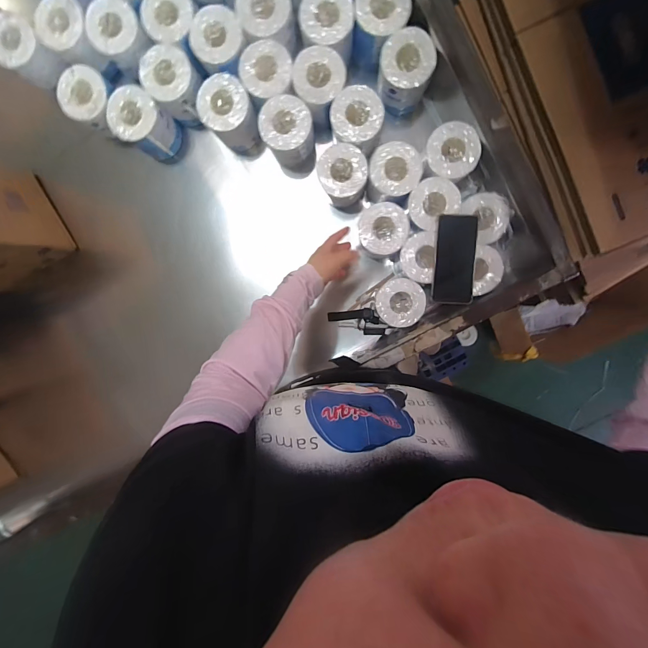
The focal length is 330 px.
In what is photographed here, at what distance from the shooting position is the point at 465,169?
61.0cm

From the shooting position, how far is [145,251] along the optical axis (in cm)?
83.7

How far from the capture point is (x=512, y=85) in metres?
0.594

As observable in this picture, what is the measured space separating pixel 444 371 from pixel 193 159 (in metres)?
1.181

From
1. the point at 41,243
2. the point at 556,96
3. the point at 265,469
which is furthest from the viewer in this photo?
the point at 41,243

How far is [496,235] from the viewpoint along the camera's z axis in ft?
2.056

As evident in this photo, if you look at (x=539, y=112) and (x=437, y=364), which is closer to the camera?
(x=539, y=112)

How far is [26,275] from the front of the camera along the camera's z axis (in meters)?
0.771

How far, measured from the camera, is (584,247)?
0.594m

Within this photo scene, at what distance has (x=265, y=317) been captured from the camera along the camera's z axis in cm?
45.0

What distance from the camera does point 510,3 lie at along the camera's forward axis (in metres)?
0.549

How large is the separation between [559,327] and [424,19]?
1.268m

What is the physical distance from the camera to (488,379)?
57.25 inches

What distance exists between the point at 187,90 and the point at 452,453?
77.0 cm

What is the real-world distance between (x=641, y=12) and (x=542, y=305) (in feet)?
3.391

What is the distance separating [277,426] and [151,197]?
0.764 metres

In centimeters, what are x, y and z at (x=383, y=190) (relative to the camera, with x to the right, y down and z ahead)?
(11.4, -25.5, 62.2)

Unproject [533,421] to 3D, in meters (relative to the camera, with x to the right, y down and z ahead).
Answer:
(0.192, 0.089, 0.297)

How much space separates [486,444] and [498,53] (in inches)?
27.36

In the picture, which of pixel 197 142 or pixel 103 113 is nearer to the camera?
pixel 103 113

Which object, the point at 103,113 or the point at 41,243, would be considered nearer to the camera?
the point at 103,113

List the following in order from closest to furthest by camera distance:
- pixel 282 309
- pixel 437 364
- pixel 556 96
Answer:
pixel 282 309 → pixel 556 96 → pixel 437 364

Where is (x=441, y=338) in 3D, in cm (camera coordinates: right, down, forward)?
(21.4, 2.7, 59.3)
